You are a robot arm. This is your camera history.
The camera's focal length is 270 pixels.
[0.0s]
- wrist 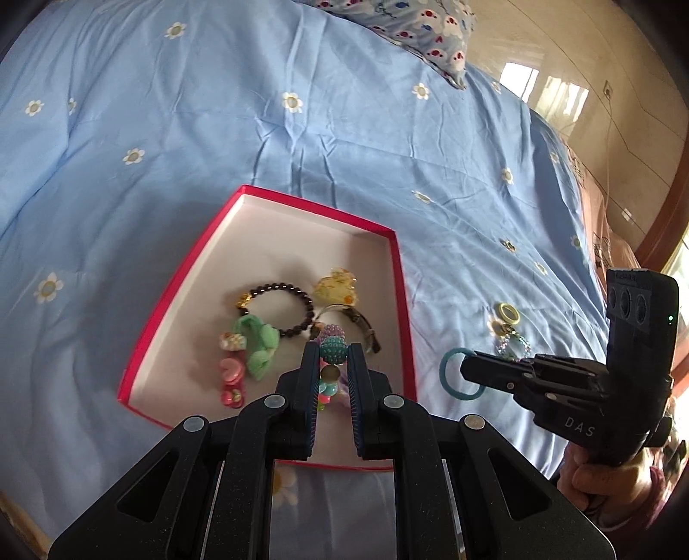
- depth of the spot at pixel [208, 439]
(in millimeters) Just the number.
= 63
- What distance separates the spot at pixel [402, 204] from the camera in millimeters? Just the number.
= 450
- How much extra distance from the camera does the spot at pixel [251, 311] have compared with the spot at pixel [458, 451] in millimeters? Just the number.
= 169
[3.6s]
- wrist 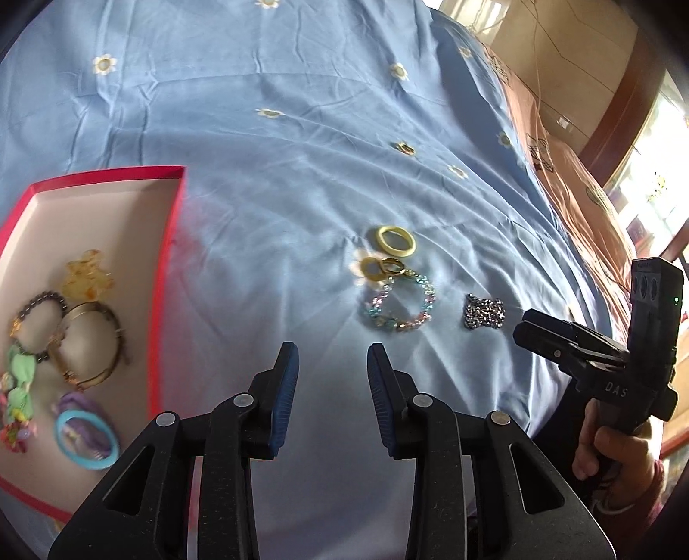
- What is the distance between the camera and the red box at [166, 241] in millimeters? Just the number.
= 156
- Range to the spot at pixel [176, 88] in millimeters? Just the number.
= 292
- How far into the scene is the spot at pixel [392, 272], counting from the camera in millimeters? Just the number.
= 224
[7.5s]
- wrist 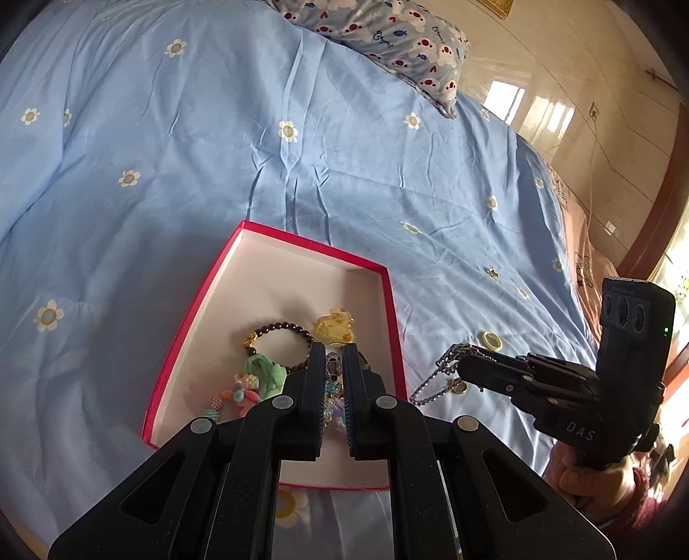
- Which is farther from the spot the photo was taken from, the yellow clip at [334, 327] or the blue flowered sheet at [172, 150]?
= blue flowered sheet
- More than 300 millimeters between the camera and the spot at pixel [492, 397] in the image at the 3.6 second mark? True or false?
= false
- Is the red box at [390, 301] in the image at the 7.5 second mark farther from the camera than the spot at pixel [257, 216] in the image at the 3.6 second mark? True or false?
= true
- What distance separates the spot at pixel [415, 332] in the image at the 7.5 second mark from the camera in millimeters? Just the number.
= 333
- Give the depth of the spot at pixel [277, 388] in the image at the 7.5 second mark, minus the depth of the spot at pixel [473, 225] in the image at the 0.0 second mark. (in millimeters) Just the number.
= -284
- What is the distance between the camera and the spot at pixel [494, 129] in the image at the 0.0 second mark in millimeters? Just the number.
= 542
